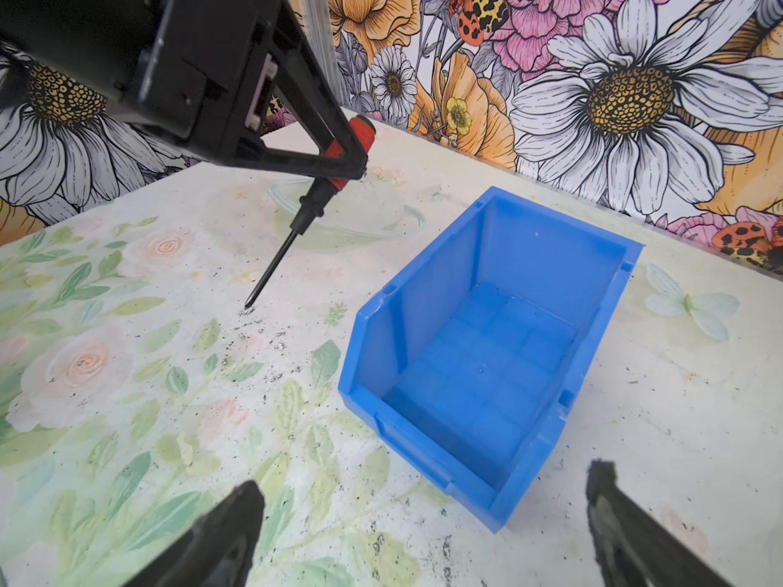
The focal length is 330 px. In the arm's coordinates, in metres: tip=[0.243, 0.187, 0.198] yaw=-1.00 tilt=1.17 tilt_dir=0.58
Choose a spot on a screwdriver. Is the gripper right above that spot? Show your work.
Screwdriver: pixel (314, 198)
Going straight down, the gripper lands at: (424, 561)
Error right in the image ~ -0.061 m
Error up in the image ~ 0.142 m
Image right, in the arm's axes = (cos(yaw), sin(yaw)) = (cos(-1.00), sin(-1.00)) = (0.540, -0.841)
Image up, in the arm's axes = (-sin(yaw), cos(yaw)) = (0.841, 0.540)
Move = error right * image right + error up * image up = -0.061 * (0.540, -0.841) + 0.142 * (0.841, 0.540) = (0.086, 0.128) m
Target = tip + move = (0.243, 0.187) + (0.086, 0.128) = (0.329, 0.315) m
Distance to move = sqrt(0.086**2 + 0.128**2) = 0.154 m
Lined up (within 0.02 m)? 0.154 >= 0.02, so no
